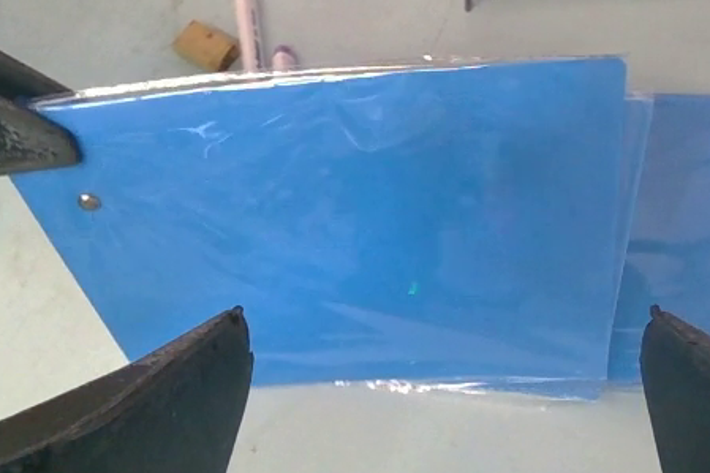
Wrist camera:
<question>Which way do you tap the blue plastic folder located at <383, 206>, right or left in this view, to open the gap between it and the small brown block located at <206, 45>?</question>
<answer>right</answer>
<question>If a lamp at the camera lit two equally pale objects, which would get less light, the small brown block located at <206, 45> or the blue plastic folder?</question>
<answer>the small brown block</answer>
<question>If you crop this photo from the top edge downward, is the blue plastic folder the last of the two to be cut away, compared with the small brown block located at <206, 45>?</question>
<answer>yes</answer>
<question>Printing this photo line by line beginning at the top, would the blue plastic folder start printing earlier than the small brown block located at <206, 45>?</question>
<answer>no</answer>
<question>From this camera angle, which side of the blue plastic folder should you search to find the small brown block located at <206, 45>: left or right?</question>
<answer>left</answer>
